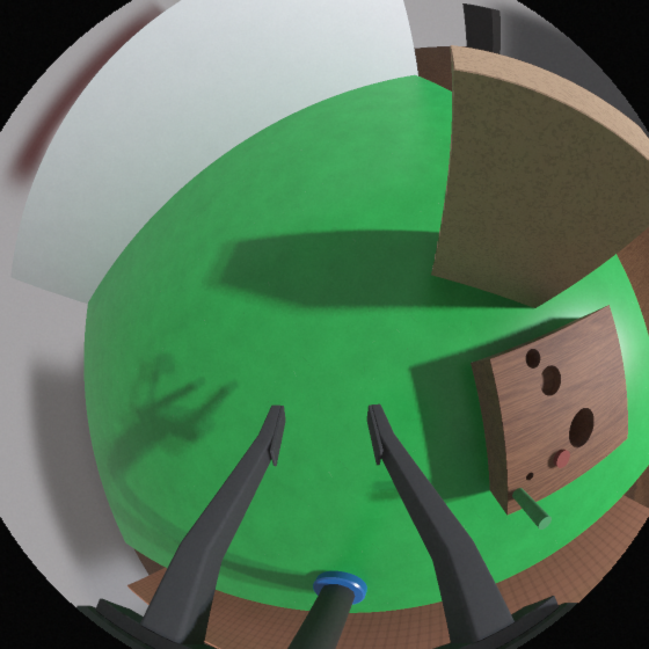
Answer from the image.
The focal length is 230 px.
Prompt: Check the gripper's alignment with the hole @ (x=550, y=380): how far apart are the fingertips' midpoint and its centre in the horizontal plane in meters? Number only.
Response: 0.21

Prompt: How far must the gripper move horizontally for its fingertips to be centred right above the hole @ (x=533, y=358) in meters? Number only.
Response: 0.18

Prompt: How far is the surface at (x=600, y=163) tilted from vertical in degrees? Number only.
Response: 0

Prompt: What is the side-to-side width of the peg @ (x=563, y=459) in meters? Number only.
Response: 0.02

